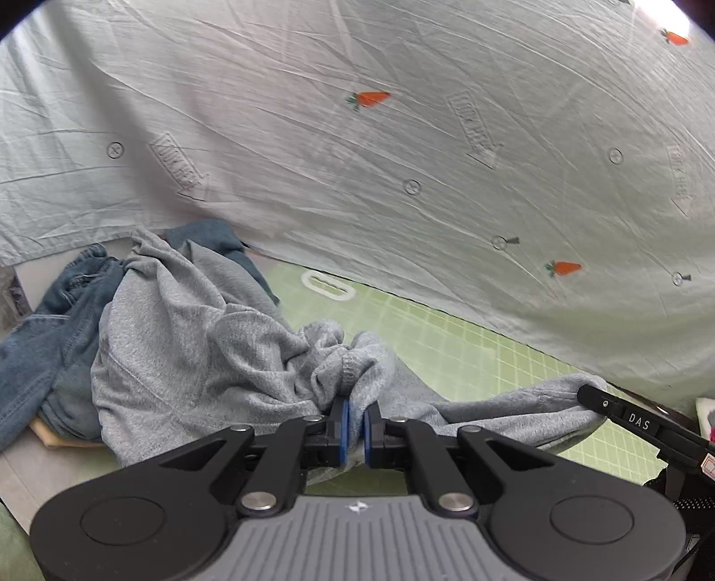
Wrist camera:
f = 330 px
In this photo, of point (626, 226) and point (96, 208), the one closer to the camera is point (96, 208).
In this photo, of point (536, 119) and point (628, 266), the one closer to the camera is point (536, 119).
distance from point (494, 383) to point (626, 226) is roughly 40.8 centimeters
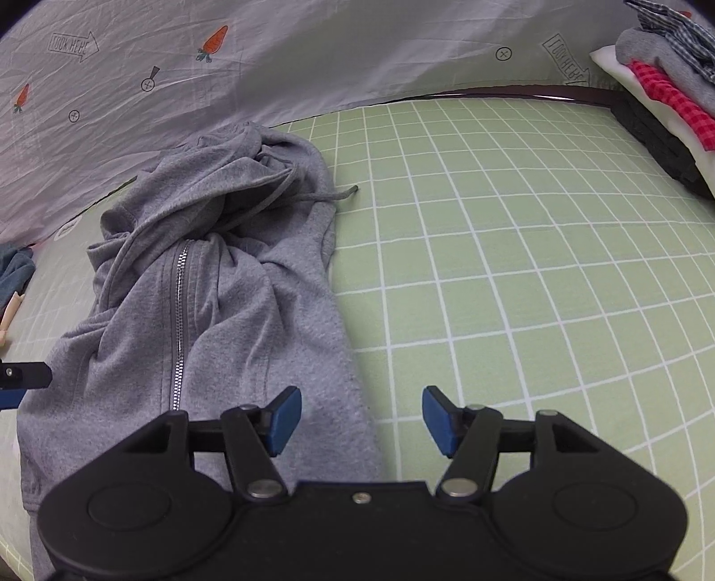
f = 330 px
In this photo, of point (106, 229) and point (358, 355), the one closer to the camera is point (358, 355).
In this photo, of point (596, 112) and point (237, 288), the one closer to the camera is point (237, 288).
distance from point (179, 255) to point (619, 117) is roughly 63.0 centimeters
